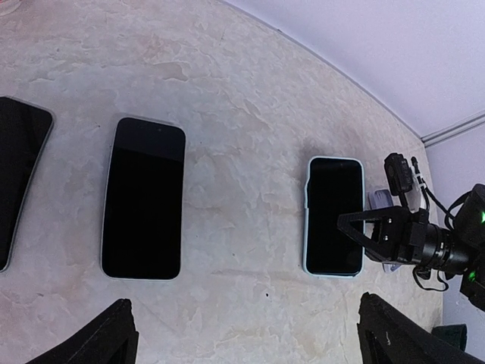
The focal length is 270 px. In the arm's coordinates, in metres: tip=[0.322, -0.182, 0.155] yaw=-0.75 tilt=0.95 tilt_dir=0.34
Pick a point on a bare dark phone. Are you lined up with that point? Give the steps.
Bare dark phone: at (144, 198)
Going straight down, the gripper lands at: (153, 292)
Gap right in the picture ≈ -0.015 m
Gap up in the picture ≈ 0.080 m
Picture right, in the arm's axes = (cos(yaw), sin(yaw)) = (cos(-0.75), sin(-0.75)) = (0.732, -0.682)
Picture up, in the arm's axes = (-sin(yaw), cos(yaw)) = (0.682, 0.732)
Move = gap right * picture right + gap up * picture up = -0.015 * (0.732, -0.682) + 0.080 * (0.682, 0.732) = (0.044, 0.069) m
Goal = tip + move = (0.322, -0.182) + (0.044, 0.069) = (0.366, -0.113) m
Distance to move = sqrt(0.044^2 + 0.069^2) = 0.082 m
Lined up (within 0.02 m)? 0.082 >= 0.02, so no
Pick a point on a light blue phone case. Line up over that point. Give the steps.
Light blue phone case: at (306, 232)
Going straight down, the gripper lands at: (153, 292)
Gap right in the picture ≈ 0.177 m
Gap up in the picture ≈ 0.065 m
Picture right, in the arm's axes = (cos(yaw), sin(yaw)) = (cos(-0.75), sin(-0.75)) = (0.732, -0.682)
Picture up, in the arm's axes = (-sin(yaw), cos(yaw)) = (0.682, 0.732)
Move = gap right * picture right + gap up * picture up = 0.177 * (0.732, -0.682) + 0.065 * (0.682, 0.732) = (0.174, -0.073) m
Goal = tip + move = (0.322, -0.182) + (0.174, -0.073) = (0.496, -0.255) m
Distance to move = sqrt(0.174^2 + (-0.073)^2) = 0.189 m
Already lined up (within 0.02 m)? 0.189 >= 0.02, so no
